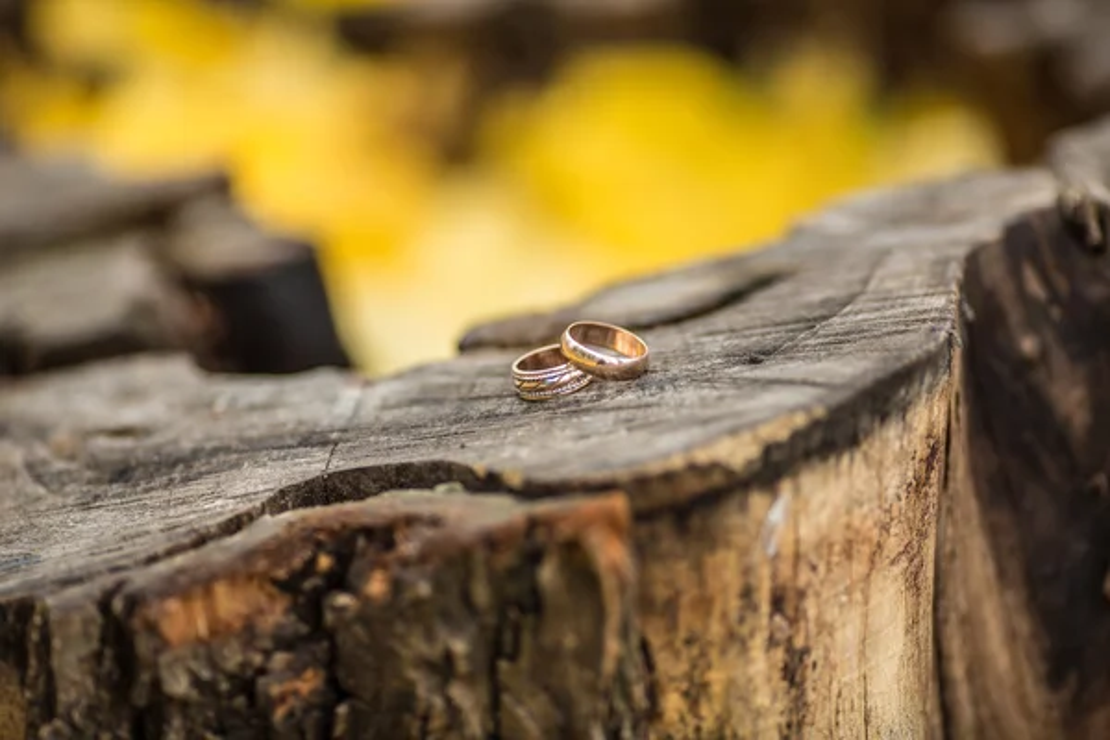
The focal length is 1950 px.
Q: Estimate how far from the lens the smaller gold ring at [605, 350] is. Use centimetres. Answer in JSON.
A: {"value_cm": 47.1}
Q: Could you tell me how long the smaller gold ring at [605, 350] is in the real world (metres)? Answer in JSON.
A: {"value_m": 0.021}
